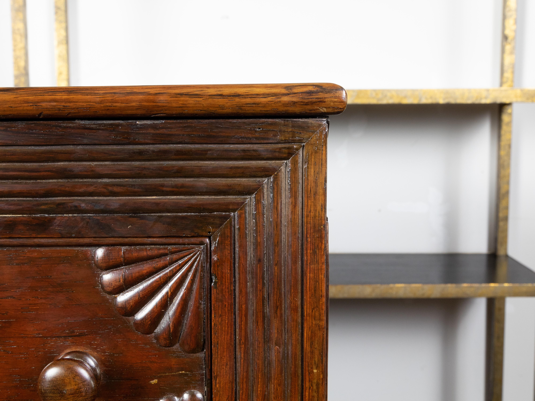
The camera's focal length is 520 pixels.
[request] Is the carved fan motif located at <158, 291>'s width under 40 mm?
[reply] nope
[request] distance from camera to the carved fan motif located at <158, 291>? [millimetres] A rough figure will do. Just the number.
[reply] 347
